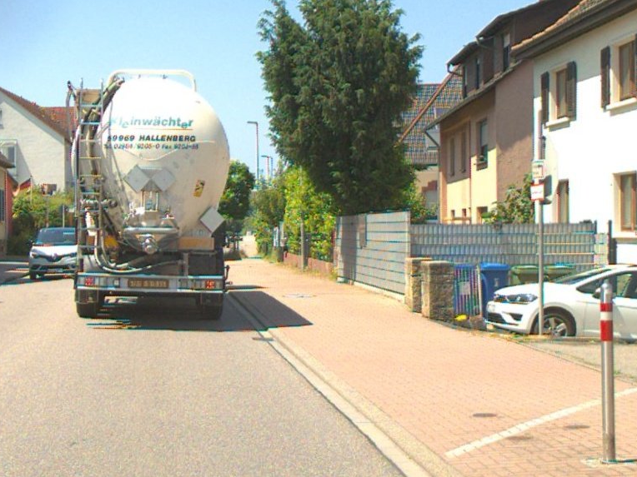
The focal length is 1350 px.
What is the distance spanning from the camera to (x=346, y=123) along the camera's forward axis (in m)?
33.5

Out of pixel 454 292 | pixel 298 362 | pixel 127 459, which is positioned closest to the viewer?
pixel 127 459

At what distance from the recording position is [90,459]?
8823 mm

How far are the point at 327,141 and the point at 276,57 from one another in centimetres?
247

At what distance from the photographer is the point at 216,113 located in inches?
818

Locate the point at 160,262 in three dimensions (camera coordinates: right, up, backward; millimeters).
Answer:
(-2441, -357, -20695)

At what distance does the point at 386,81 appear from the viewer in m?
33.2

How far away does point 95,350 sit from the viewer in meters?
16.9

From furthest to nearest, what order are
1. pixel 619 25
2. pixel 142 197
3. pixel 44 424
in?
1. pixel 619 25
2. pixel 142 197
3. pixel 44 424

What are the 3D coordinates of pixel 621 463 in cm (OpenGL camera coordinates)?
(189, -134, -866)

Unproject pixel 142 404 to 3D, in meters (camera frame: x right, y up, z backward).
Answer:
(-1.52, -1.38, -11.58)

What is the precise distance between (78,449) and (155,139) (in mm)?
11490

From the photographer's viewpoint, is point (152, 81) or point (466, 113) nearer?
point (152, 81)

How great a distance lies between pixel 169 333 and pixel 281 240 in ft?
124

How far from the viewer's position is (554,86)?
3551cm

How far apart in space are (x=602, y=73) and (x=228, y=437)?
23121mm

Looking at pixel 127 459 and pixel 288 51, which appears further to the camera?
pixel 288 51

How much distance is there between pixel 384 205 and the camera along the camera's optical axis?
34873mm

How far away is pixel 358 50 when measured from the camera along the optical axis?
33.3 metres

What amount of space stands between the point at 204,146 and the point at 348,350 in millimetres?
4810

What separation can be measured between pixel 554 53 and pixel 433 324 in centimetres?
1472

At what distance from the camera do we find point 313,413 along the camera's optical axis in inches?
445

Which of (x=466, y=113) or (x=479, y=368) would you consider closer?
(x=479, y=368)
